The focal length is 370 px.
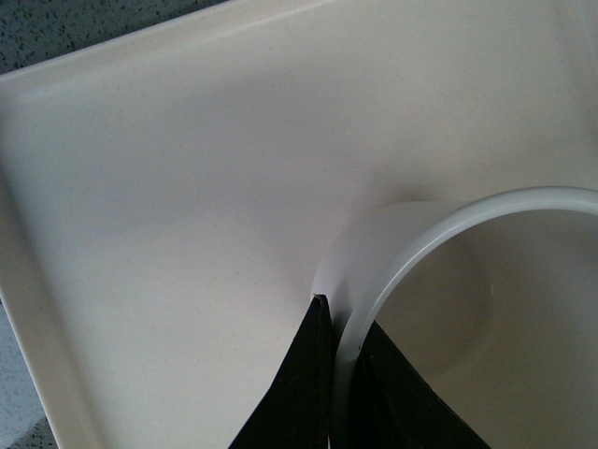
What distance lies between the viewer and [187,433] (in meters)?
0.18

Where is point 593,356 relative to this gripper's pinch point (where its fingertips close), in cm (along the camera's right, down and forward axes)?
(8.3, 1.8, 1.3)

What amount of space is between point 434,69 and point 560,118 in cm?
6.8

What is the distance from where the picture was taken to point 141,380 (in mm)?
180

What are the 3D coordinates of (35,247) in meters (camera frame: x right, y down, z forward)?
(-0.126, 0.008, 0.177)

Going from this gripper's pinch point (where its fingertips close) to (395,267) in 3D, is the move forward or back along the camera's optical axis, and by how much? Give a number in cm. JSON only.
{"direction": "back", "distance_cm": 2.9}

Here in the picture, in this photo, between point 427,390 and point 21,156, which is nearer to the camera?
point 427,390

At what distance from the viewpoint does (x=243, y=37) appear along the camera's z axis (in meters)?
0.18

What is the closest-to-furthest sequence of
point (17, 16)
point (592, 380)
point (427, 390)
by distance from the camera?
point (427, 390)
point (592, 380)
point (17, 16)

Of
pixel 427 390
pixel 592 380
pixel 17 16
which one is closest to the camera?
pixel 427 390

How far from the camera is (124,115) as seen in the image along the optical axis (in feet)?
0.58

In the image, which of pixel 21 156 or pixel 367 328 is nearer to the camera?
pixel 367 328

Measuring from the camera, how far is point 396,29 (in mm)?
178

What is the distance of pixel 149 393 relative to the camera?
0.591ft

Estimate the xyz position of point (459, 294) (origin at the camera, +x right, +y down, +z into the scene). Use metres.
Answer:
(0.072, 0.029, 0.167)

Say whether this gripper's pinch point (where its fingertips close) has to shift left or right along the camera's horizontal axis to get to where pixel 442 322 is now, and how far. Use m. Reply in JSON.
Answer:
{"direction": "right", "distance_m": 0.056}

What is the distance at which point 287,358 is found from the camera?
0.243ft

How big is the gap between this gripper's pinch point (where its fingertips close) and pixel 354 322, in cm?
2.7

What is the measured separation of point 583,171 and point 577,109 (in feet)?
0.10

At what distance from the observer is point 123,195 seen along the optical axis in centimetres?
17.9

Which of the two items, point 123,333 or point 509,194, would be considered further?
point 123,333

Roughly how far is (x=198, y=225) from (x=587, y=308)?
0.16 meters

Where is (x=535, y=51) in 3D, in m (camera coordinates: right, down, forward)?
(0.116, -0.087, 0.181)

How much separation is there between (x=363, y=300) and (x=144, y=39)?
167 millimetres

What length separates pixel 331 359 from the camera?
0.247ft

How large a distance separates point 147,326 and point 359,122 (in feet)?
0.47

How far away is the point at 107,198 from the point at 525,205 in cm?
17.4
